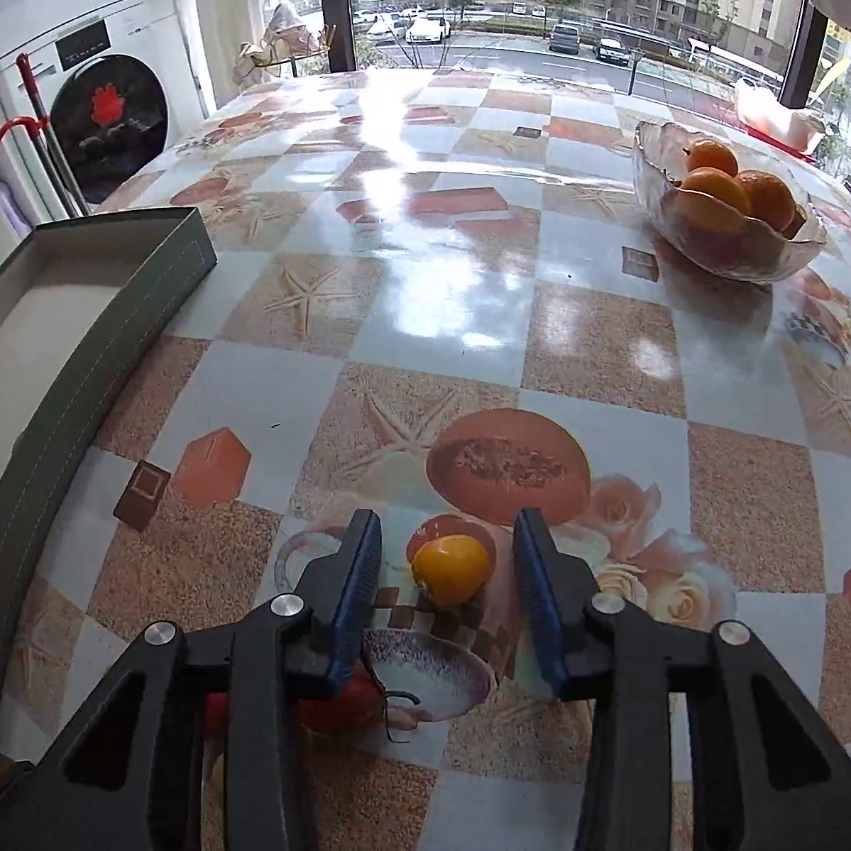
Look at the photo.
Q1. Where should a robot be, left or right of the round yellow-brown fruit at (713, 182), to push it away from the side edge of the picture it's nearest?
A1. right

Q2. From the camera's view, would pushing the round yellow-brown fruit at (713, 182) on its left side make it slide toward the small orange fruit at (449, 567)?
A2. no

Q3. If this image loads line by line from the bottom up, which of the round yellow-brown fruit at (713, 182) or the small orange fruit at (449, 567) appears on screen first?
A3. the small orange fruit

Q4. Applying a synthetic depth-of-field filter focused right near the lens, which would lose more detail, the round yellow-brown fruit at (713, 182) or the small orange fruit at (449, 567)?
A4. the round yellow-brown fruit

